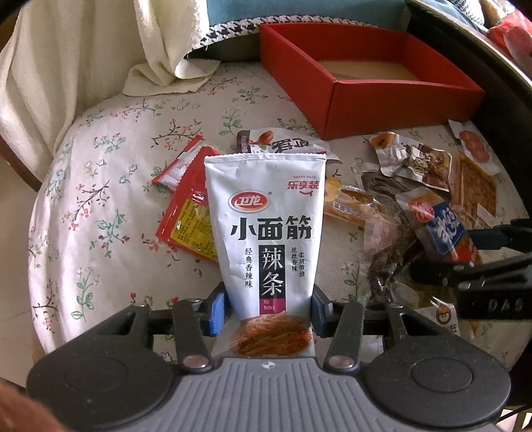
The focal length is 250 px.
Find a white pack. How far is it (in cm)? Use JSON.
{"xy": [265, 198], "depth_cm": 10.2}
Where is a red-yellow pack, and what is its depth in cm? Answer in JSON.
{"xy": [185, 224], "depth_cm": 17.5}
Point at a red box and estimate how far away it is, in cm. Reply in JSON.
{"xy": [340, 108], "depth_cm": 19.3}
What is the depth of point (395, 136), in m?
0.21
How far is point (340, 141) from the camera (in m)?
0.23
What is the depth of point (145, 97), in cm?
26.4
